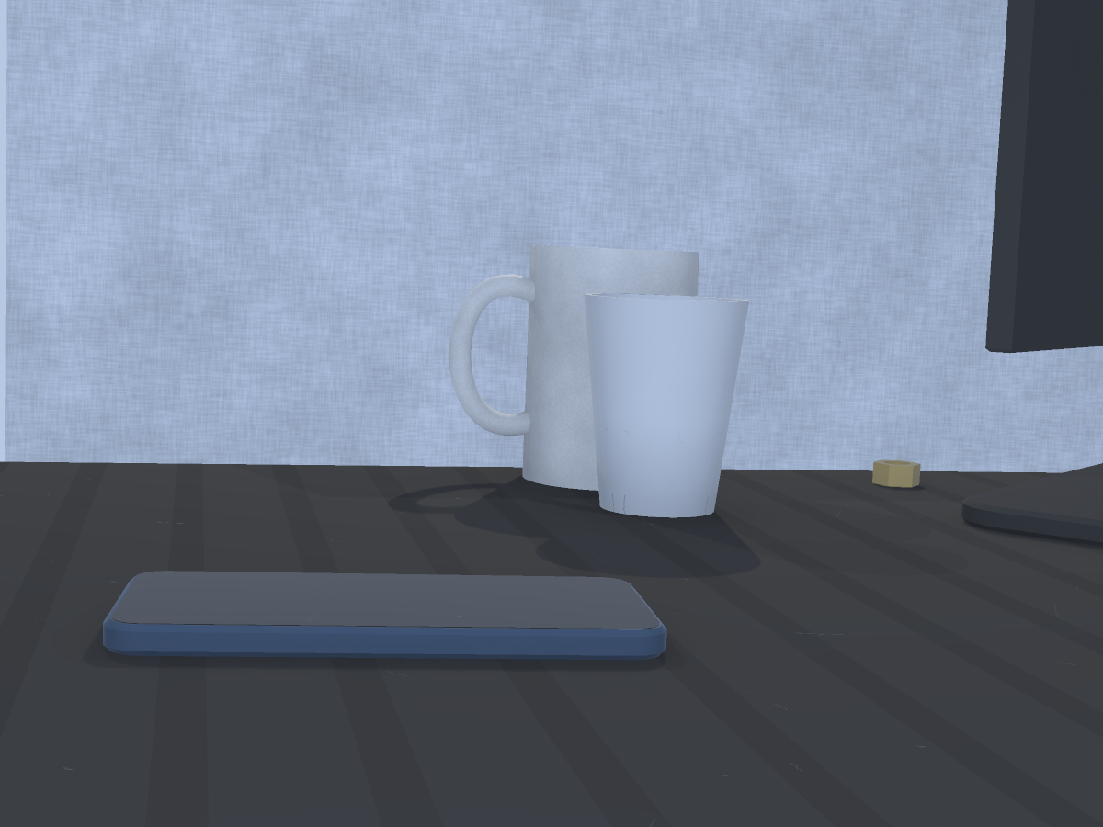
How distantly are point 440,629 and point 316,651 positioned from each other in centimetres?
3.2

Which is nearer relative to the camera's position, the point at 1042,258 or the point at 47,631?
the point at 47,631

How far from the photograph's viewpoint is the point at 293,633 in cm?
42.1

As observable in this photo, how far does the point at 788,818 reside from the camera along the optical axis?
317 millimetres

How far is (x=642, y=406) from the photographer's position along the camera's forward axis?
2.153 feet

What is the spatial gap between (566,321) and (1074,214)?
10.48 inches

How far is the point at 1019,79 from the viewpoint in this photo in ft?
1.561

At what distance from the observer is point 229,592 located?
1.502 ft

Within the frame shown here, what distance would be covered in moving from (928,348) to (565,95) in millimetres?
319

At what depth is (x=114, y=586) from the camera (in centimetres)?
49.8

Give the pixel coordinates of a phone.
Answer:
[381,617]

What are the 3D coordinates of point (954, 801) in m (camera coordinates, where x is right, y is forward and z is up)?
(0.080, 0.331, -0.077)

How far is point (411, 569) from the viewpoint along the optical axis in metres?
0.541

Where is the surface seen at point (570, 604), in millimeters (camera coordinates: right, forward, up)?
(5, 460, -52)

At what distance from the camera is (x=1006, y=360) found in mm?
1213

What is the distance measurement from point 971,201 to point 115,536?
78.7 centimetres

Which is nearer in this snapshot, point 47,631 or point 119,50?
point 47,631

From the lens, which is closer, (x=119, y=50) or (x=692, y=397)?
(x=692, y=397)
